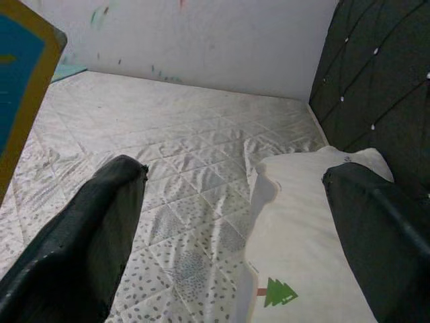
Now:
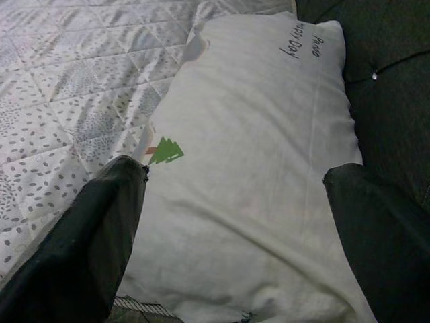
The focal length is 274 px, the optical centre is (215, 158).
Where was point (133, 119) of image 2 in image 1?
[217, 254]
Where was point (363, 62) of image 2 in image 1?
[415, 185]
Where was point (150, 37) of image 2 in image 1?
[214, 176]
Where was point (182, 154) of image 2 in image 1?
[296, 295]
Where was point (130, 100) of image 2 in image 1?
[211, 236]
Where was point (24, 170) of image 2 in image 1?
[139, 316]
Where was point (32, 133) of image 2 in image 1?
[140, 278]
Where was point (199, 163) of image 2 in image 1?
[315, 303]
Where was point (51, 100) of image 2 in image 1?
[149, 244]
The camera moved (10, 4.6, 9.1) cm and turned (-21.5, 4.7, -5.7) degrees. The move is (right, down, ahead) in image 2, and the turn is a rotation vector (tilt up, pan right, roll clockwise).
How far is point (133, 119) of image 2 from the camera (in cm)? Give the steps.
In image 1: (217, 254)
Lens distortion: small
With the camera's turn undone = (217, 254) rotated by (21.5, -4.7, 5.7) degrees = (191, 146)
Shift in x = 191 - 133 = 58 px
Pixels from centre = 191 - 215 = -24 px
Depth = (focal length · move right - pixels from centre · move ahead) / shift = (274 · 10 - (-24) · 9.1) / 58 = (2740 - (-218.4)) / 58 = 2958.4 / 58 = 51.0 cm
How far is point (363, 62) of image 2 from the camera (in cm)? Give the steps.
In image 1: (415, 185)
Lens distortion: small
With the camera's turn undone = (415, 185) rotated by (21.5, -4.7, 5.7) degrees = (388, 100)
Shift in y = 100 - 62 = 38 px
Pixels from centre = 100 - 158 = -58 px
Depth = (focal length · move down - pixels from centre · move ahead) / shift = (274 · 4.6 - (-58) · 9.1) / 38 = (1260.4 - (-527.8)) / 38 = 1788.2 / 38 = 47.1 cm
